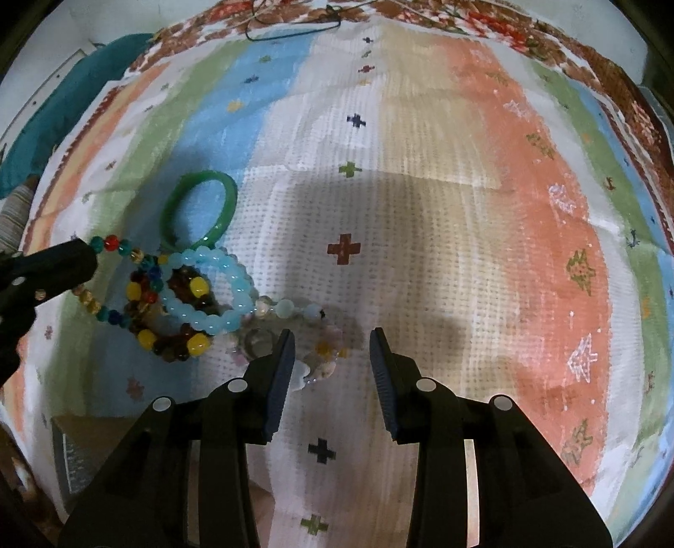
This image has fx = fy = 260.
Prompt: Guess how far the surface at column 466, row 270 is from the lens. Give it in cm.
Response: 14.2 centimeters.

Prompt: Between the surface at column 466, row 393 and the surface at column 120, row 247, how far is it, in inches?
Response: 8.3 inches.

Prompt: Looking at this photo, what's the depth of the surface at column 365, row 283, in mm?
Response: 144 millimeters.

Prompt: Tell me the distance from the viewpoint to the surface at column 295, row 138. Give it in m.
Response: 0.186 meters.

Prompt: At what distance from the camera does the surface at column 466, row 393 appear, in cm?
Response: 12.1 centimeters.

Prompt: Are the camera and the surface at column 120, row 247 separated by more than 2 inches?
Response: Yes.

